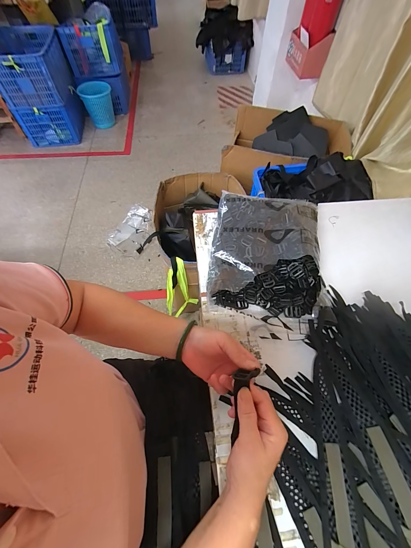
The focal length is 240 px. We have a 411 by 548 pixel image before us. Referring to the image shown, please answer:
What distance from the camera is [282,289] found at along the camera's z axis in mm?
527

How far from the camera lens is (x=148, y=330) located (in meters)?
0.366

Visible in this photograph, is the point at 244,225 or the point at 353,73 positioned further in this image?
the point at 353,73

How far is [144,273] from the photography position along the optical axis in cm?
140.8

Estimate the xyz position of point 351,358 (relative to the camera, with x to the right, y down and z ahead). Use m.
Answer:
(0.282, 0.162, 0.456)

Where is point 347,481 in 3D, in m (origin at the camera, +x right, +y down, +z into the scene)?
(0.220, 0.321, 0.366)

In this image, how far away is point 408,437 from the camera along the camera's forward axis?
1.198ft

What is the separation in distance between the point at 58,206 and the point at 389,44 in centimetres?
193.5

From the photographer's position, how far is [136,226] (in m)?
1.512

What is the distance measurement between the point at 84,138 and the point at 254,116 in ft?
5.196

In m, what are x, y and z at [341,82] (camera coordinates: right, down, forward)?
(0.729, -1.028, 1.271)

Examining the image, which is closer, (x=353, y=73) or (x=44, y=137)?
(x=353, y=73)

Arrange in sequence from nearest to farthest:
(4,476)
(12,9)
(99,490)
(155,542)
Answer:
1. (4,476)
2. (99,490)
3. (155,542)
4. (12,9)

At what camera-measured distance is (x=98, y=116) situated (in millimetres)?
2064

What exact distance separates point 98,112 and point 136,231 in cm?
134.7

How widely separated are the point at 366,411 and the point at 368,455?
0.204 ft

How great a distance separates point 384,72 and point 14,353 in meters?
1.407

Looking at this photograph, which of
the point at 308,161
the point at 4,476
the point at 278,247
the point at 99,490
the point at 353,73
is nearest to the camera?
the point at 4,476

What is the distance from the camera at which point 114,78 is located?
1.906 meters

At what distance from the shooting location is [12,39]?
1.721 metres

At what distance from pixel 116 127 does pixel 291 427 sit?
2.507 m

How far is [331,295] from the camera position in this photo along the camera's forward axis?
54.3 cm

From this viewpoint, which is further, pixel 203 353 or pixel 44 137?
pixel 44 137
